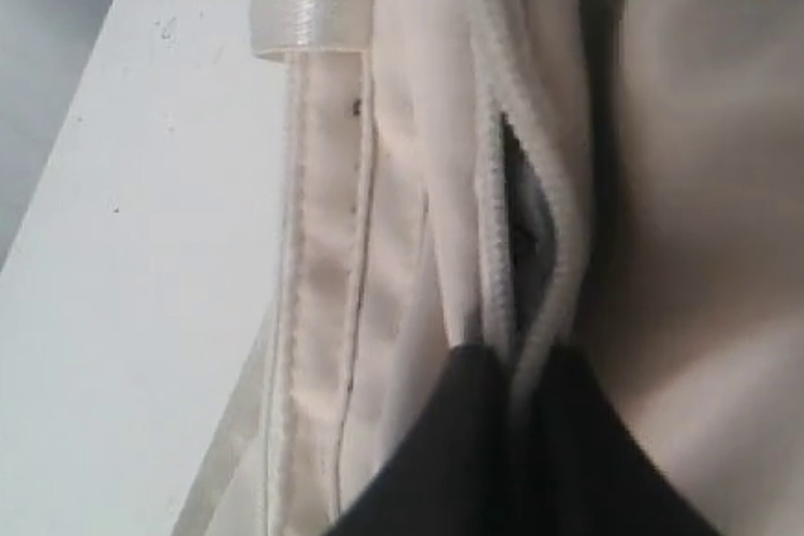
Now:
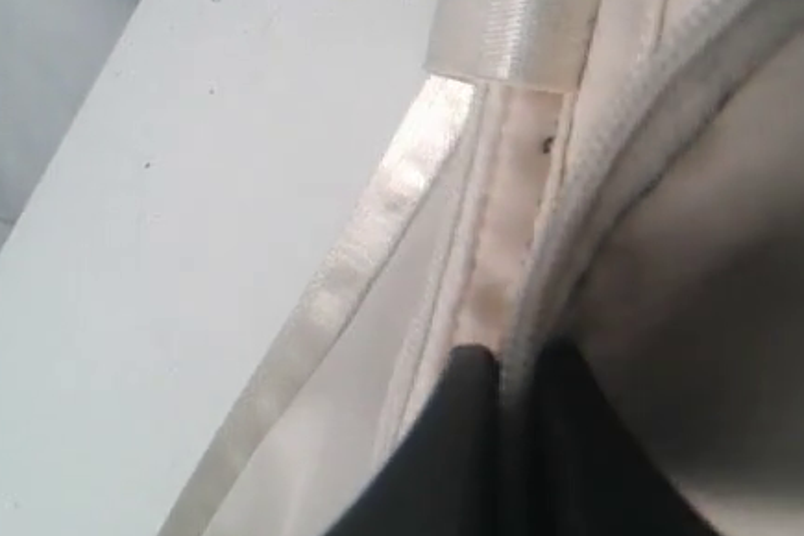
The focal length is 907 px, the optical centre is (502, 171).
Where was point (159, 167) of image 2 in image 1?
[126, 208]
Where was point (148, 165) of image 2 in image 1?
[115, 208]
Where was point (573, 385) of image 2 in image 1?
on the gripper
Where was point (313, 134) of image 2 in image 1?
[267, 157]
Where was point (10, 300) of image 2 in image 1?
out of view
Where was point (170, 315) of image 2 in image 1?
[148, 354]
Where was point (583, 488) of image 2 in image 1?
on the gripper
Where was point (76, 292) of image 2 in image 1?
[58, 342]
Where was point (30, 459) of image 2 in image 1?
[29, 513]
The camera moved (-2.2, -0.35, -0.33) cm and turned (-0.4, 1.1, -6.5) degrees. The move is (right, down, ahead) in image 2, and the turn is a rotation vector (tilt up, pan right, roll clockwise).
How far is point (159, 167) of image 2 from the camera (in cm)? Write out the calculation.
Match in image 1: (126, 208)
Lens distortion: small
With the camera's turn undone = (126, 208) rotated by (0.4, -1.1, 6.5) degrees = (104, 158)
Disparity in x = 104 - 159 = -55 px
Pixels from centre = 104 - 502 = -398 px
Depth = (focal length * move right - pixels from centre * move ahead) / disparity = (907 * (-2.2) - (-398) * (-0.33)) / (-55) = (-1995.4 - 131.34) / (-55) = -2126.74 / (-55) = 38.7 cm
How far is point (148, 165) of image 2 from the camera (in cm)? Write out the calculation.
Match in image 1: (115, 208)
Lens distortion: small
With the camera's turn undone = (115, 208) rotated by (0.4, -1.1, 6.5) degrees = (93, 157)
Disparity in x = 93 - 148 = -55 px
Pixels from centre = 93 - 502 = -409 px
Depth = (focal length * move right - pixels from centre * move ahead) / disparity = (907 * (-2.2) - (-409) * (-0.33)) / (-55) = (-1995.4 - 134.97) / (-55) = -2130.37 / (-55) = 38.7 cm
